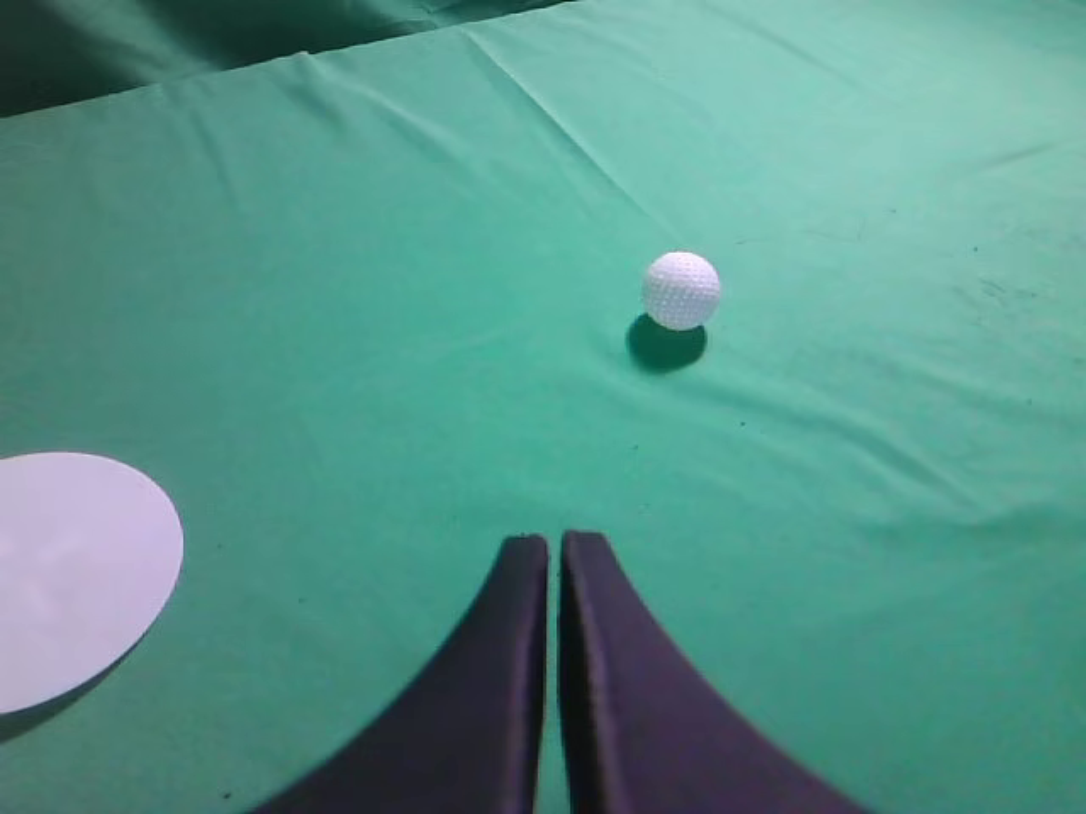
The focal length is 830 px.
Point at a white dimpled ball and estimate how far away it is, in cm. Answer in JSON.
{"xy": [681, 292], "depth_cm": 40.9}
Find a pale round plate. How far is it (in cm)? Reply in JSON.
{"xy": [92, 543], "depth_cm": 33.9}
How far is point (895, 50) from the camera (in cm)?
66.8
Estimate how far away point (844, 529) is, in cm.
35.1
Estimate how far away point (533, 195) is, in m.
0.524
